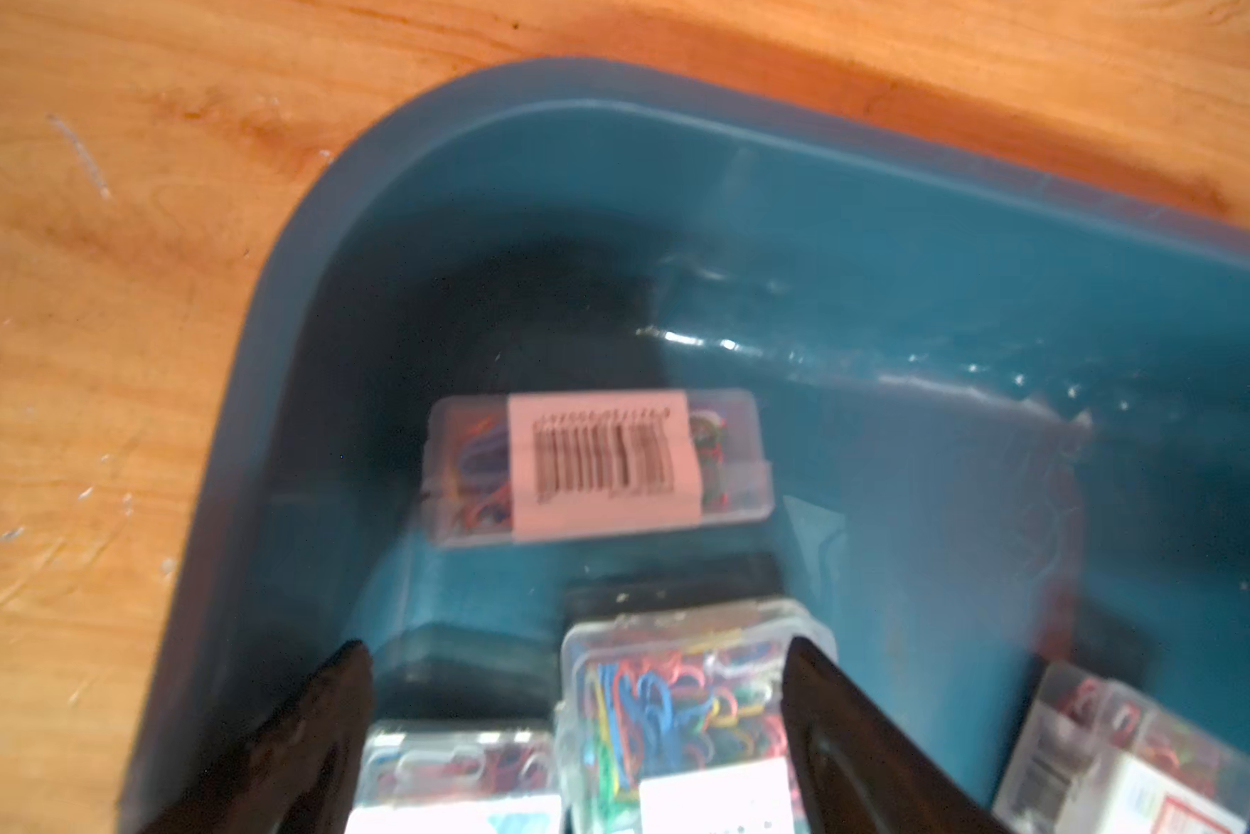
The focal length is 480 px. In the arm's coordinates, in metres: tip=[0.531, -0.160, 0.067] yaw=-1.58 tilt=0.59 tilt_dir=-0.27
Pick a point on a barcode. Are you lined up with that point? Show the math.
Barcode: pixel (607, 455)
Where the gripper would land: (552, 601)
Error right in the image ≈ 0.006 m
Error up in the image ≈ 0.039 m
Image right, in the arm's axes = (cos(yaw), sin(yaw)) = (cos(-1.58), sin(-1.58)) = (-0.009, -1.000)
Image up, in the arm's axes = (-sin(yaw), cos(yaw)) = (1.000, -0.009)
Move = error right × image right + error up × image up = 0.006 × (-0.009, -1.000) + 0.039 × (1.000, -0.009) = (0.039, -0.006) m
New position = tip + move = (0.531, -0.160) + (0.039, -0.006) = (0.570, -0.166) m
Length of the move = √(0.039² + (-0.006)²) = 0.039 m
Lined up (within 0.02 m)? 0.039 ≥ 0.02, so no
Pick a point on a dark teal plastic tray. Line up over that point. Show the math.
Dark teal plastic tray: pixel (982, 331)
Where the gripper would land: (552, 601)
Error right in the image ≈ 0.111 m
Error up in the image ≈ 0.068 m
Image right, in the arm's axes = (cos(yaw), sin(yaw)) = (cos(-1.58), sin(-1.58)) = (-0.009, -1.000)
Image up, in the arm's axes = (-sin(yaw), cos(yaw)) = (1.000, -0.009)
Move = error right × image right + error up × image up = 0.111 × (-0.009, -1.000) + 0.068 × (1.000, -0.009) = (0.067, -0.112) m
New position = tip + move = (0.531, -0.160) + (0.067, -0.112) = (0.598, -0.272) m
Length of the move = √(0.067² + (-0.112)²) = 0.131 m
Lined up to begin with (within 0.02 m)? 0.131 ≥ 0.02, so no
